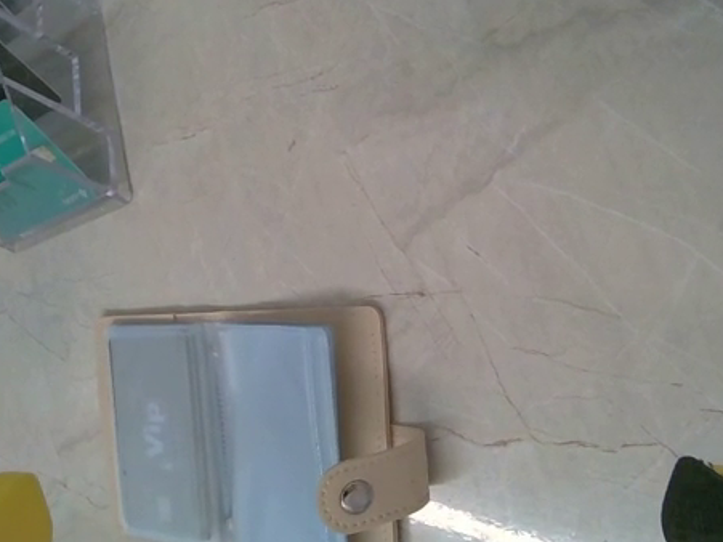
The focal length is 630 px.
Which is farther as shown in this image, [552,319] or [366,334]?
[366,334]

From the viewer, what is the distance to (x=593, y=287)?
0.18 metres

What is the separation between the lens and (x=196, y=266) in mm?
267

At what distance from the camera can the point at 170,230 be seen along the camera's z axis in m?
0.28

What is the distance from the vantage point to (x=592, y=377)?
18.3 centimetres

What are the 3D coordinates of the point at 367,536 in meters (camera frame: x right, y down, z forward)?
(0.002, 0.095, 0.226)

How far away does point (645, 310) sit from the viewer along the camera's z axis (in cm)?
17.5

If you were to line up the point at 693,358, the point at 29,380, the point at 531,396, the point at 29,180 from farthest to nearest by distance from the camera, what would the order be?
the point at 29,380 → the point at 29,180 → the point at 531,396 → the point at 693,358

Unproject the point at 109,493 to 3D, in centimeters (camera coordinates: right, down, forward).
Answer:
(-12.4, 11.0, 30.8)

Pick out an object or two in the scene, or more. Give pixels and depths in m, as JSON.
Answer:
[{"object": "open card holder", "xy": [246, 440], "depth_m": 0.244}]

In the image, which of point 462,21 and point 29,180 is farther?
point 29,180

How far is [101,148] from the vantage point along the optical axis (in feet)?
0.94

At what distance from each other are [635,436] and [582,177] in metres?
0.07

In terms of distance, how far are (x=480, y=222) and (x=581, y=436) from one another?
0.232 ft

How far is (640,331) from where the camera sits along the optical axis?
0.18 m

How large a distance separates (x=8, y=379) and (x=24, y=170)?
0.487 ft

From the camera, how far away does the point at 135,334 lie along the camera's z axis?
28.0 cm

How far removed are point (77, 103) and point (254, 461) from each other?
0.17 m
